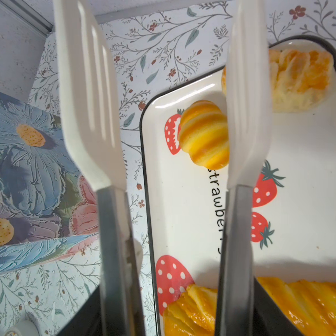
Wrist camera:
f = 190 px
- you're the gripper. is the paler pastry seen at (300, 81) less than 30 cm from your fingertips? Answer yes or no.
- Yes.
